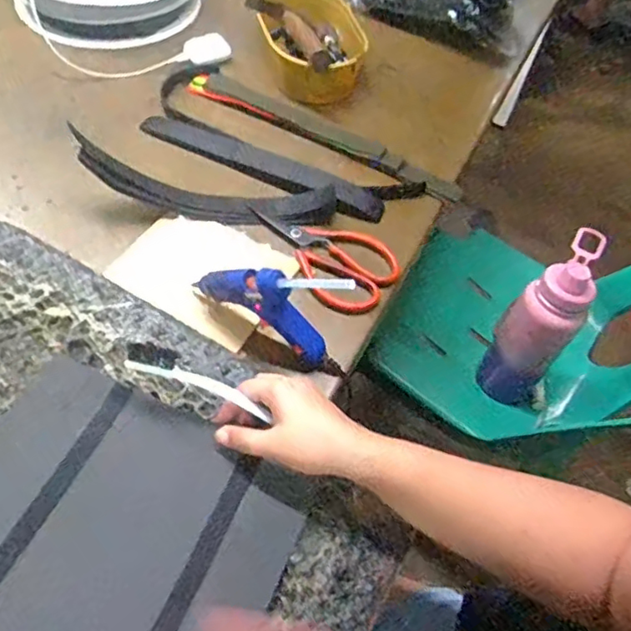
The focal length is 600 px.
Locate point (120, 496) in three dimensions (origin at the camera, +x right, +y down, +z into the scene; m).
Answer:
(-0.153, 0.142, 0.467)

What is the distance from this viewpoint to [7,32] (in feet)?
2.650

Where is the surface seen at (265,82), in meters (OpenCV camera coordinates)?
(-0.070, -0.329, 0.842)

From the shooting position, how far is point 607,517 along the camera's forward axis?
421mm

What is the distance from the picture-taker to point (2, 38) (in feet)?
2.607

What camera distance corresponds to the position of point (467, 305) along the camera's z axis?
3.392ft

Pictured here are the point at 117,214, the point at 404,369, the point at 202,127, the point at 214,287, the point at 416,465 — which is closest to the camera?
the point at 416,465

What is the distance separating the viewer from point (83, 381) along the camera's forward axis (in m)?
0.514

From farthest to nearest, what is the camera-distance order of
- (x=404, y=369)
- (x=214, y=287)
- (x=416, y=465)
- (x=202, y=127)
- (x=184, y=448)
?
1. (x=404, y=369)
2. (x=202, y=127)
3. (x=214, y=287)
4. (x=184, y=448)
5. (x=416, y=465)

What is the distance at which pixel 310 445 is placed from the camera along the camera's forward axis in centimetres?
44.9

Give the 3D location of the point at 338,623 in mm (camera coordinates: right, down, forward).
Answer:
(17, 226, 438)

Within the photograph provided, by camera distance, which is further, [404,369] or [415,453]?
[404,369]

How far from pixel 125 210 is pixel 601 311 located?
75.4 centimetres

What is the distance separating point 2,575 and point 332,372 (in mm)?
305

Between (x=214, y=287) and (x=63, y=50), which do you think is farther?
(x=63, y=50)

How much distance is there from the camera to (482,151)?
1.934 meters

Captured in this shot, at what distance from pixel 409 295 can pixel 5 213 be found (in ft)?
1.930

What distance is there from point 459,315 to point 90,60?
26.72 inches

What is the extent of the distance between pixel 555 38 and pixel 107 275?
2.243 meters

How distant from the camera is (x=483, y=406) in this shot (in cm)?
90.5

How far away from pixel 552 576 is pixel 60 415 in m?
0.399

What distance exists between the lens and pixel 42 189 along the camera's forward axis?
0.661 meters

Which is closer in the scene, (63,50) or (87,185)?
(87,185)
